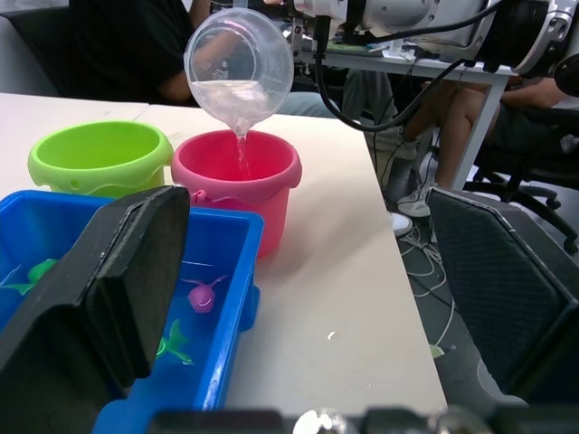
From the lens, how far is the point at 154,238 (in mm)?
70

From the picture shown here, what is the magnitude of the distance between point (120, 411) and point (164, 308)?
5.53 inches

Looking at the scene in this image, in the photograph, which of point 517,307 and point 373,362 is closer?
point 517,307

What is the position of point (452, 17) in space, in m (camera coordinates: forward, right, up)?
(0.274, 0.126, 0.154)

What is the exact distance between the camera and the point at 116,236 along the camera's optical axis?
0.208 ft

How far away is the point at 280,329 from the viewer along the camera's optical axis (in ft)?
0.871

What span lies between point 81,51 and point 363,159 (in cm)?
73.0

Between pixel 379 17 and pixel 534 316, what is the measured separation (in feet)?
0.915

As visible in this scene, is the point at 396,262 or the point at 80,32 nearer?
the point at 396,262

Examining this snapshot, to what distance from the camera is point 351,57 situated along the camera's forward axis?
101.2 cm

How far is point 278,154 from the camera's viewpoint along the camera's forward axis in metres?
0.326

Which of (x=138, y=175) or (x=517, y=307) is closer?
(x=517, y=307)

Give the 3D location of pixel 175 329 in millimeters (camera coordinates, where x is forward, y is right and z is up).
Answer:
(244, -78, -78)

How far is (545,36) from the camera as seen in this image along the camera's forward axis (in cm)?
26.8

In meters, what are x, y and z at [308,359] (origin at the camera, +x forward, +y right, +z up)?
(0.246, 0.013, -0.099)

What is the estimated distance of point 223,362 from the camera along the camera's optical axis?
148 millimetres

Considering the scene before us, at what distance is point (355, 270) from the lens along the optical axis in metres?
0.327

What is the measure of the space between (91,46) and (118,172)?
720mm

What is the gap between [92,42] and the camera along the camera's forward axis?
81.4 centimetres

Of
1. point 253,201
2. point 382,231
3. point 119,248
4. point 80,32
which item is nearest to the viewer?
point 119,248

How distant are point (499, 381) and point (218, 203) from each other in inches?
8.96

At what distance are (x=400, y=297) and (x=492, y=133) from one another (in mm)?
1186

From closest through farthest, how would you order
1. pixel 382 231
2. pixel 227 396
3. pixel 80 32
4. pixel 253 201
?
pixel 227 396
pixel 253 201
pixel 382 231
pixel 80 32
